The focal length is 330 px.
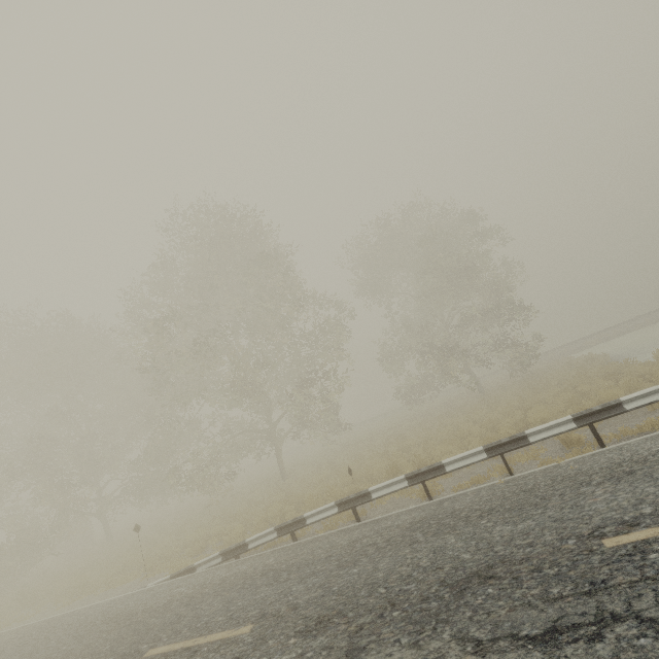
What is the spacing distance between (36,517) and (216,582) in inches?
989

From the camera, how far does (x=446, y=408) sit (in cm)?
2542

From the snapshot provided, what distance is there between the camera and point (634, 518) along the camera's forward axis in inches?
166

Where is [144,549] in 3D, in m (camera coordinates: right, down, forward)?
(-8.85, 10.53, 15.78)

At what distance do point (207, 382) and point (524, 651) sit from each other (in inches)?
892

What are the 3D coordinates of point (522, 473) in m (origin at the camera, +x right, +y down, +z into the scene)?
(4.35, 3.23, 7.42)

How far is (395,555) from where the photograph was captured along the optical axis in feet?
18.8

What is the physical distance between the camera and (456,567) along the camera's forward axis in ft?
15.3

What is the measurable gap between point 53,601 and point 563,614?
19727 mm

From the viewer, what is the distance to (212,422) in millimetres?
22672

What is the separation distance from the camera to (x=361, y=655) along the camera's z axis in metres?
3.75

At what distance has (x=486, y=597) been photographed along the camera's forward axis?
3865 millimetres

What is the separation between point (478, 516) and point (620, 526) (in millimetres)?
2265

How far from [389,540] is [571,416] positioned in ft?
15.8

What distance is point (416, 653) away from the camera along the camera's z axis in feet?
11.4

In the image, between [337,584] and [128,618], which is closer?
[337,584]

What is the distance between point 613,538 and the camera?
400 cm

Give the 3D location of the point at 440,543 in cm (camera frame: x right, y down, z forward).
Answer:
(186, 359, 554)

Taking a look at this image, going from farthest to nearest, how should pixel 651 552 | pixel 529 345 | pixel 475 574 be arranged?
pixel 529 345
pixel 475 574
pixel 651 552

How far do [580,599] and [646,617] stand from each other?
0.54 metres

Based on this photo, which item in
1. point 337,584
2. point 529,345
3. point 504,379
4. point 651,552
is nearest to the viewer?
point 651,552

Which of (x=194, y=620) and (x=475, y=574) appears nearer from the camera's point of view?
(x=475, y=574)

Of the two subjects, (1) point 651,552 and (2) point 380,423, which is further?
(2) point 380,423
